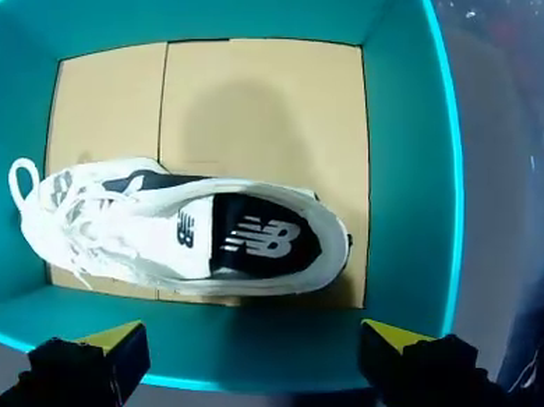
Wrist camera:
If I'm looking through this camera, how far away is pixel (x=168, y=63)?
(1) 0.275 m
(2) 0.181 m
Answer: 1
Looking from the camera, how much further away is pixel (x=408, y=177) than pixel (x=318, y=205)?
(1) 0.076 m
(2) 0.037 m
Answer: 2
Is the camera more than 0.3 m away from the white shoe seen at (x=184, y=239)?
(1) Yes
(2) No
Answer: 2
